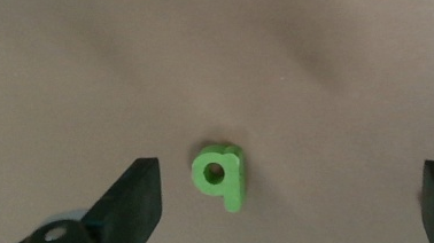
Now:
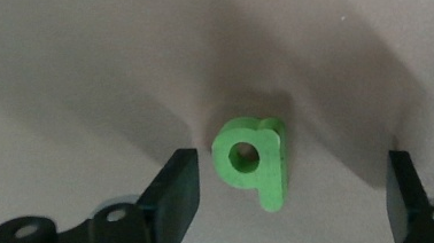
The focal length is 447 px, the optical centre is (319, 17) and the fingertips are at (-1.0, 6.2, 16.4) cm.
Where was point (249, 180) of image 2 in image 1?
[217, 189]
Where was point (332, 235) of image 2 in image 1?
[277, 231]
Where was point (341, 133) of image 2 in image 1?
[283, 156]
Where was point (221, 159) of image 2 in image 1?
[197, 175]
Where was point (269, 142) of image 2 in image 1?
[231, 162]
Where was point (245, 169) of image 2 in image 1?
[214, 181]
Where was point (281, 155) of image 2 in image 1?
[240, 171]
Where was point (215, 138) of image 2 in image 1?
[194, 159]
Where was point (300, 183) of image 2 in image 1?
[254, 192]
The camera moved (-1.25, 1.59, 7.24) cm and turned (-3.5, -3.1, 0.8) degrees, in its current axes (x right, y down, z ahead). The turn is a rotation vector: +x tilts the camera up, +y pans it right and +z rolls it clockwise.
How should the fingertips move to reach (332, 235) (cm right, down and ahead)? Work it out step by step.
Match in image 1: (277, 231)
Lens distortion: small
Without the rotation = (277, 231) rotated by (3.5, 3.1, -0.8) degrees = (305, 198)
Parallax in y = 198 - 235 = -37 px
Pixels from centre = 198 - 17 = 181 px
Depth = (focal length · move down - pixels from centre · move ahead) / parallax = (447 · 1.59 - 181 · 7.24) / (-37) = (710.73 - 1310.44) / (-37) = -599.71 / (-37) = 16.2 cm
Right of the camera = (x - centre x) · depth / focal length = (332 - 319) · 16.2 / 447 = 0.5 cm
Down from the camera = (y - centre y) · depth / focal length = (235 - 17) · 16.2 / 447 = 7.9 cm
From the fingertips = (right, down, depth) - fingertips = (0.5, 7.9, 16.2) - (-1.0, 6.2, 16.4) = (1.5, 1.7, -0.2) cm
If I closed now, would that point be between the fingertips? maybe
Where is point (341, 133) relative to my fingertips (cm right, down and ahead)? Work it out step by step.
Match in image 1: (283, 156)
Lens distortion: small
Without the rotation = (283, 156) rotated by (3.5, 3.1, -0.8) degrees = (309, 127)
Parallax in x = 309 - 341 = -32 px
Pixels from centre = 309 - 319 = -10 px
Depth = (focal length · move right - pixels from centre · move ahead) / parallax = (447 · (-1.25) - (-10) · 7.24) / (-32) = (-558.75 - (-72.4)) / (-32) = -486.35 / (-32) = 15.2 cm
Right of the camera = (x - centre x) · depth / focal length = (341 - 319) · 15.2 / 447 = 0.7 cm
Down from the camera = (y - centre y) · depth / focal length = (133 - 17) · 15.2 / 447 = 3.9 cm
From the fingertips = (right, down, depth) - fingertips = (0.7, 3.9, 15.2) - (-1.0, 6.2, 16.4) = (1.7, -2.3, -1.2) cm
If I closed now, would that point be between the fingertips? no
